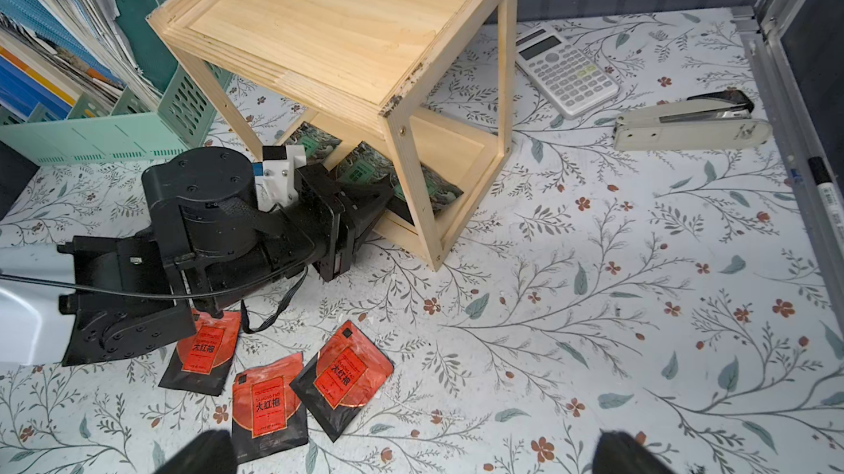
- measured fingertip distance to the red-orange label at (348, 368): 0.331 m
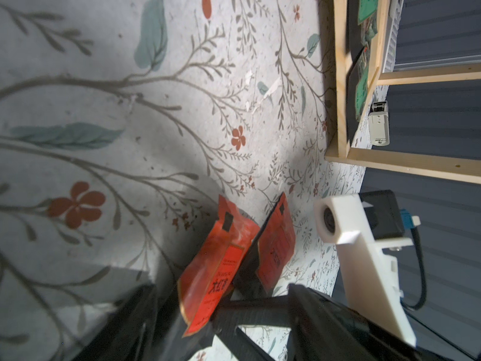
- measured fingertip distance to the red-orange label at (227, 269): 0.024 m
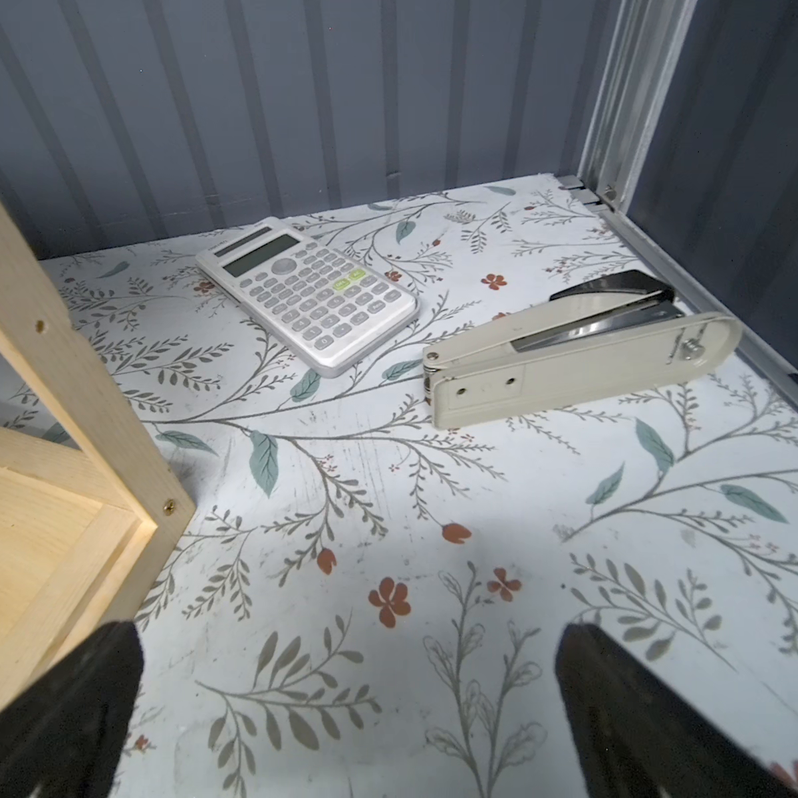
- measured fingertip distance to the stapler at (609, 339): 0.194 m
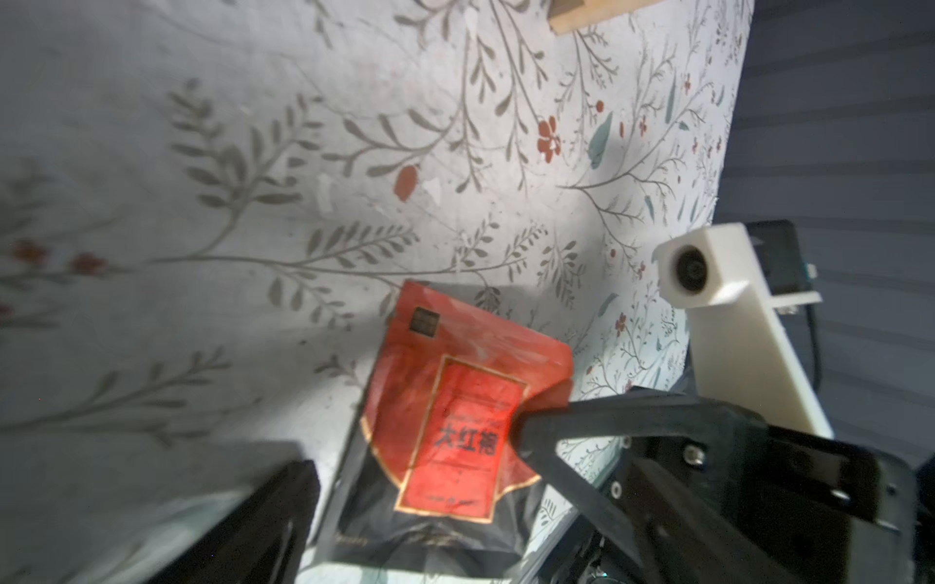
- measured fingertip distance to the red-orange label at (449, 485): 0.036 m
